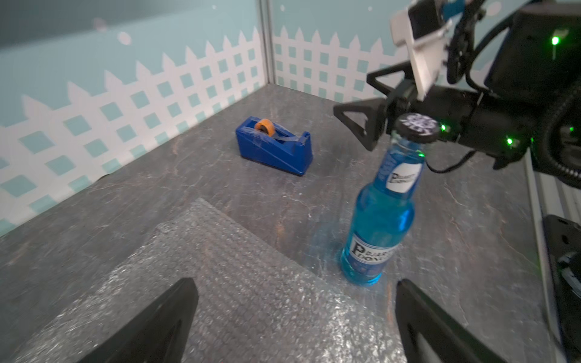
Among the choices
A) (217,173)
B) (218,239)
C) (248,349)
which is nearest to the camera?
(248,349)

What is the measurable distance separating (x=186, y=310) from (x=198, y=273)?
22.9cm

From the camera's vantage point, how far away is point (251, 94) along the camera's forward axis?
664 mm

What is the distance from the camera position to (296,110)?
59.1 centimetres

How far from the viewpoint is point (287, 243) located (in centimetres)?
31.1

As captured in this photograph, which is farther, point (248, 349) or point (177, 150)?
point (177, 150)

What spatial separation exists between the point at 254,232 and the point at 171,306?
253 mm

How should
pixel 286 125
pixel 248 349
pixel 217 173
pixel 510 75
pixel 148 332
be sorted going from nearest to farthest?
pixel 148 332 → pixel 510 75 → pixel 248 349 → pixel 217 173 → pixel 286 125

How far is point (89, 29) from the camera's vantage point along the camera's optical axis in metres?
0.361

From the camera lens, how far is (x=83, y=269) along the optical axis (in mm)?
290

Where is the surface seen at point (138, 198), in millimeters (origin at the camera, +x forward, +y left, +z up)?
(376, 287, -39)

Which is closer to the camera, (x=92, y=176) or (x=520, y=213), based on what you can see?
(x=520, y=213)

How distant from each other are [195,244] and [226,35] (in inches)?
21.23

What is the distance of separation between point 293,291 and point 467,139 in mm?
274

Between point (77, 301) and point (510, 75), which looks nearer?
point (510, 75)

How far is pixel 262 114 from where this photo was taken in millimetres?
580

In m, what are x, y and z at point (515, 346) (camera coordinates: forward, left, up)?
(0.223, -0.245, -0.176)

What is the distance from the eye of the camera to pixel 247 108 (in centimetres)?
60.3

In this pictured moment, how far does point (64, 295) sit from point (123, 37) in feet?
1.405

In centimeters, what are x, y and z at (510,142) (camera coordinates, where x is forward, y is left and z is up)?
(21.0, -22.6, 3.3)

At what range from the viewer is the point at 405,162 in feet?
0.477

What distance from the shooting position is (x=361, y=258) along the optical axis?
0.225m

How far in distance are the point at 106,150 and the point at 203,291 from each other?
389 millimetres
